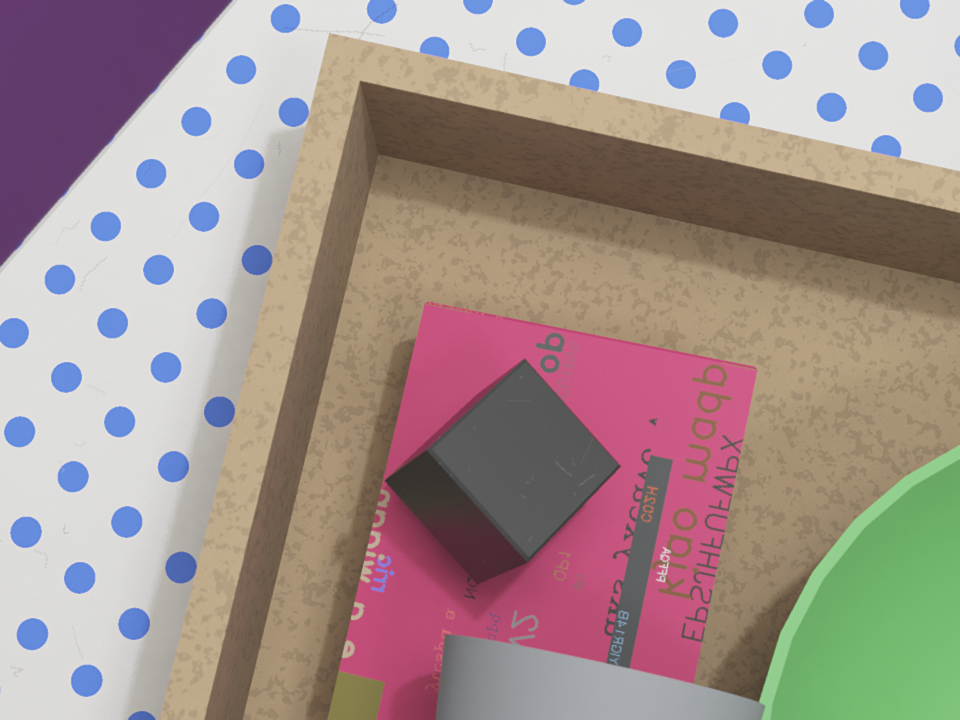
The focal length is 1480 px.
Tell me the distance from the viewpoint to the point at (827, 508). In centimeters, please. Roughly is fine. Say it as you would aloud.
Forty-three centimetres.
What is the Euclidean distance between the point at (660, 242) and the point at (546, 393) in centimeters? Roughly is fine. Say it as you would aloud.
Ten centimetres.
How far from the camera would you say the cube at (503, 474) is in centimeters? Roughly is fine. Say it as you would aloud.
Thirty-five centimetres.
